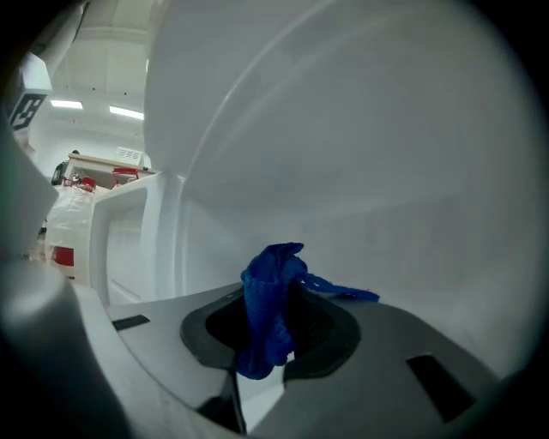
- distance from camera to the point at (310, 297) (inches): 3.0
